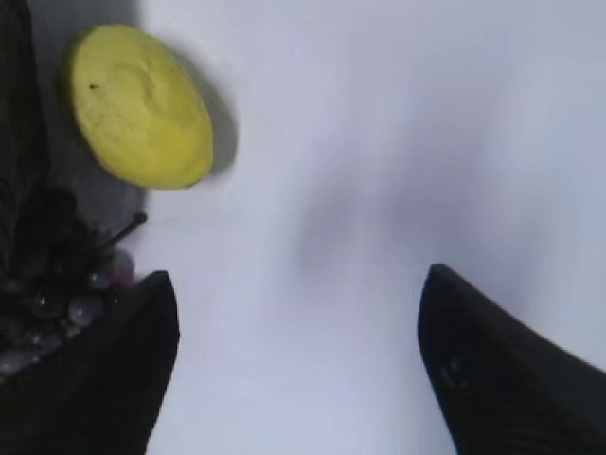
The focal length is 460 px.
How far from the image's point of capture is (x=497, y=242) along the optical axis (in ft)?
0.927

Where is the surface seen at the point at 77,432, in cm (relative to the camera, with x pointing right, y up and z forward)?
(-3.4, -3.3, 7.0)

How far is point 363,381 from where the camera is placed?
307 mm

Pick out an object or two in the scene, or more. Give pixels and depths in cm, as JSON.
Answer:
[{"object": "lemon", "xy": [140, 106], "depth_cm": 19.5}]

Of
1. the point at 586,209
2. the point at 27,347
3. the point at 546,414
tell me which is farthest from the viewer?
the point at 586,209

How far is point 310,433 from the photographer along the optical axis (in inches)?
12.46

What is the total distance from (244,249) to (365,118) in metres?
0.104

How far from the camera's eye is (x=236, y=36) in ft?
0.797

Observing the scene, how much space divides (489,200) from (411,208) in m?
0.046

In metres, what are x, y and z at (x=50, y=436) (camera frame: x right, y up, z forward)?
(-0.034, -0.030, 0.062)

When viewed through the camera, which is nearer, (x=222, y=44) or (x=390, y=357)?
(x=222, y=44)

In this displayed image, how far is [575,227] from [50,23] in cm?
31.3

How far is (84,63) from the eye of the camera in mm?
193

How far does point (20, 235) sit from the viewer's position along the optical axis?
8.86 inches

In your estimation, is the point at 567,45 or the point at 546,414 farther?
the point at 567,45

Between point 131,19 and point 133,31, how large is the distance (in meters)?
0.044

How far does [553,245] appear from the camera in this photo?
0.934 feet

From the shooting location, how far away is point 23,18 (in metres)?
0.218
